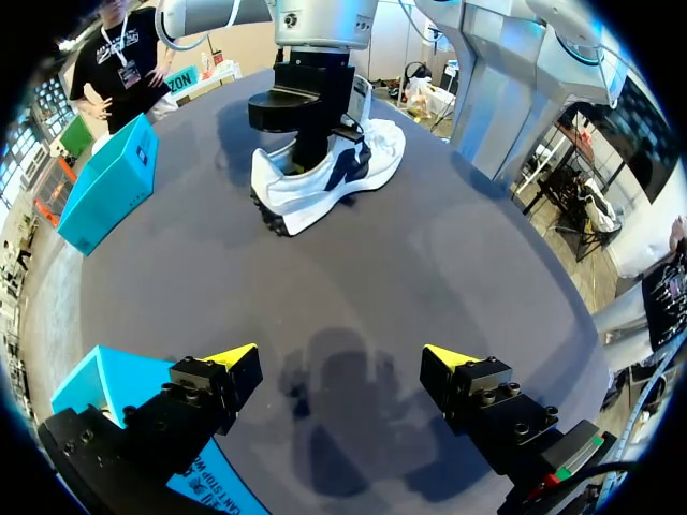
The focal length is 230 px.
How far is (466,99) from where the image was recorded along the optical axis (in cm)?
55.1

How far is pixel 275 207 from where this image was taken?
275 millimetres

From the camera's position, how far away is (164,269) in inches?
11.73

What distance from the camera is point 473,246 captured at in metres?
0.31

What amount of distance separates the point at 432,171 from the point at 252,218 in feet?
1.08

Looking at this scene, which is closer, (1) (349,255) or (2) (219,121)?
(1) (349,255)

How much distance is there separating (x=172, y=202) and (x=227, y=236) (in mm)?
200

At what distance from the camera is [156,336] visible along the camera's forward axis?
0.25m

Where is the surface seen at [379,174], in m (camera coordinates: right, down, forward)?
(0.060, -0.141, 0.340)

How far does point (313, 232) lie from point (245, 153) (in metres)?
0.27

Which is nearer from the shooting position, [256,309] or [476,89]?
[256,309]

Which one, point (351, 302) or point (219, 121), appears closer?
point (351, 302)

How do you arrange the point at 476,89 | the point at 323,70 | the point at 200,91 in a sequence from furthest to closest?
the point at 200,91 → the point at 476,89 → the point at 323,70

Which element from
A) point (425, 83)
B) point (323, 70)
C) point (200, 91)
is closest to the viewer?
point (323, 70)

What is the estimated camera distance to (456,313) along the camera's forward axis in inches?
10.47

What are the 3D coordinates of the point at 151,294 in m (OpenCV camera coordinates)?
(-0.317, 0.053, 0.278)

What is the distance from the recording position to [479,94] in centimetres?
45.7

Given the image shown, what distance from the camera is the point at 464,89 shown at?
1.775 feet

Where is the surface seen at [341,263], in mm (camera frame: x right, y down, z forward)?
(0, 1, 300)

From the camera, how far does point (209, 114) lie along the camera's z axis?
547mm

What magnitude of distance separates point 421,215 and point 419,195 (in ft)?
0.14

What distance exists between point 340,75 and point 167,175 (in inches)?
19.38

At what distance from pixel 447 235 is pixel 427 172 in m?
0.14
